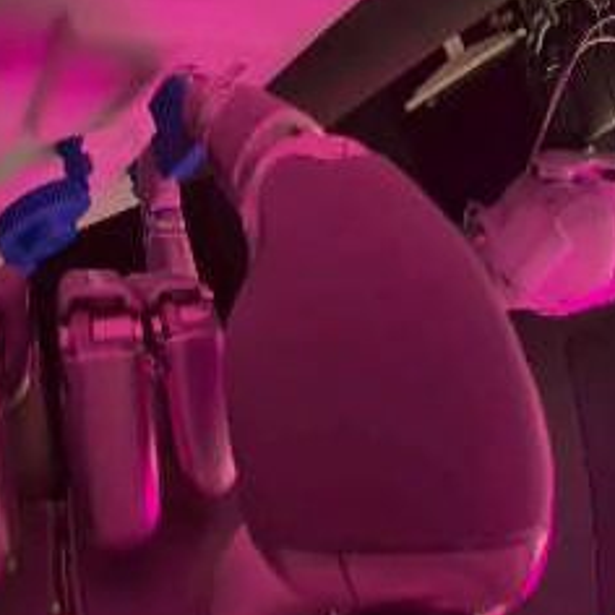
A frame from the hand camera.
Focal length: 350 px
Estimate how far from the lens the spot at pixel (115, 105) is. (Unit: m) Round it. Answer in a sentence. Its depth is about 0.12 metres.
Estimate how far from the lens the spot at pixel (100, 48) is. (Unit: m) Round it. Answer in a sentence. Its depth is about 0.08 metres.
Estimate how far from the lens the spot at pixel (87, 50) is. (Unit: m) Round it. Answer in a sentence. Its depth is about 0.08 metres.
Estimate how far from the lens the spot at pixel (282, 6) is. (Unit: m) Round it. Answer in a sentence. Its depth is about 0.13 metres.
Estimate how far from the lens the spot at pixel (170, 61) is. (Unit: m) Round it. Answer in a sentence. Its depth is about 0.11 metres.
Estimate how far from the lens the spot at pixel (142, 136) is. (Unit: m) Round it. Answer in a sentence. Its depth is about 0.16 metres.
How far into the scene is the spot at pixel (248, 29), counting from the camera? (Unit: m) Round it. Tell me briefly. Somewhere near 0.13 metres.
